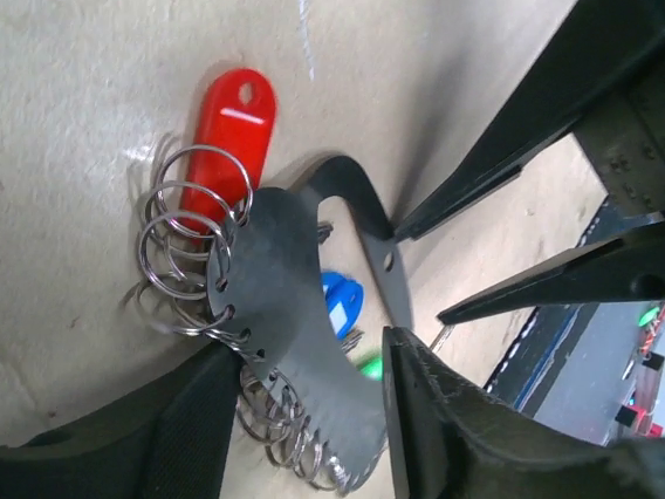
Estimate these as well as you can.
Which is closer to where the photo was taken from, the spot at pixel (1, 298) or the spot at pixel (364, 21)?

spot at pixel (1, 298)

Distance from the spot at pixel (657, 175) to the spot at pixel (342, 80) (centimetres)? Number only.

10.1

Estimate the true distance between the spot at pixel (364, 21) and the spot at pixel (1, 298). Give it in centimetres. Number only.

12.6

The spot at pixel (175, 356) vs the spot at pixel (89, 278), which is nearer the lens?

spot at pixel (89, 278)

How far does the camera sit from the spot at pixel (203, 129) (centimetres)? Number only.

12.7

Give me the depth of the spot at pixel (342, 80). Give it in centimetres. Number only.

15.9

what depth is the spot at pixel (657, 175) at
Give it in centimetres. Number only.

14.9

